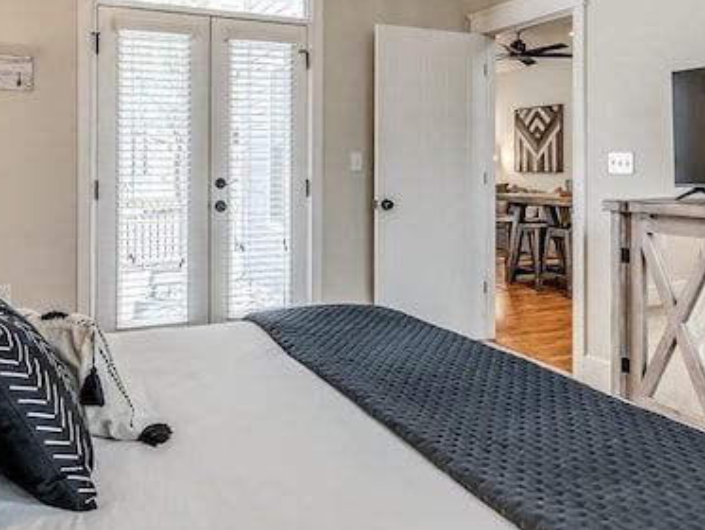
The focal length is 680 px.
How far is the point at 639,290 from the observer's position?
2888mm

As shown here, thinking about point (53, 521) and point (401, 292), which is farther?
point (401, 292)

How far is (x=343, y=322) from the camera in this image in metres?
2.24

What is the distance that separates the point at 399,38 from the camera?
13.5 ft

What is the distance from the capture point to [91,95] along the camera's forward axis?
3511 mm

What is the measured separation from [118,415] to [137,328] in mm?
2426

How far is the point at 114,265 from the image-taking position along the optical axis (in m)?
3.67

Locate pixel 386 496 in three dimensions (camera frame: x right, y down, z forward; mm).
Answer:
(55, 375, 1161)

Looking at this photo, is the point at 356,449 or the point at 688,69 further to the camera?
the point at 688,69

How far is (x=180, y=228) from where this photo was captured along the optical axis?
3799 millimetres

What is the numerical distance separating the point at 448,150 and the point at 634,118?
1.26 meters

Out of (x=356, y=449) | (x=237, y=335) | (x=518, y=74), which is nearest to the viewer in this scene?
(x=356, y=449)

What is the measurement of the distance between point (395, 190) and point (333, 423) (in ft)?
9.45

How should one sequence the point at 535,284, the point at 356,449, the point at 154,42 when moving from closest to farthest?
the point at 356,449, the point at 154,42, the point at 535,284

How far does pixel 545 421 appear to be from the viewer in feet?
4.66

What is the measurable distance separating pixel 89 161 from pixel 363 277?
1.78 m

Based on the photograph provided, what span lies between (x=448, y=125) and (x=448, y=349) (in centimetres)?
269

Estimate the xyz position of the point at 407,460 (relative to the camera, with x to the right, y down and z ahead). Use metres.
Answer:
(0.10, 0.35, 1.29)

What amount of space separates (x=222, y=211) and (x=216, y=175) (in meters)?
0.21

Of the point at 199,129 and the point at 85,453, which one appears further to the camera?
the point at 199,129

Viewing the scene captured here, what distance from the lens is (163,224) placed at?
3.75 metres

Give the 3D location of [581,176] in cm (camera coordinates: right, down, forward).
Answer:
(125, -49, 368)

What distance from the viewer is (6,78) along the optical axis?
3338mm
